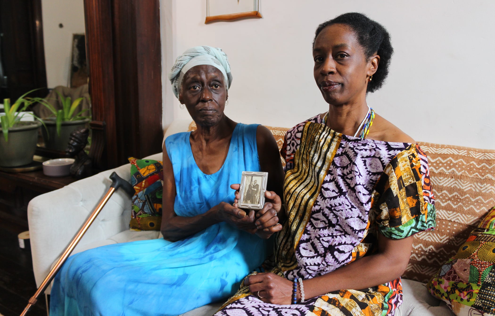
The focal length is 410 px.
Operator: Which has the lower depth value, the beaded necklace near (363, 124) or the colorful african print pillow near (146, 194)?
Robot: The beaded necklace is closest.
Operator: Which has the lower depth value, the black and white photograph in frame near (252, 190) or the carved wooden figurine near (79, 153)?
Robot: The black and white photograph in frame is closest.
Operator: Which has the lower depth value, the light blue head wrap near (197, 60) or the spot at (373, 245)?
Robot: The spot at (373, 245) is closest.
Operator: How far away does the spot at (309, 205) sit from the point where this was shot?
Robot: It's roughly 116.4 cm from the lens.
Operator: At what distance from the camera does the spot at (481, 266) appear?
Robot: The camera is 114.0 cm from the spot at (481, 266).
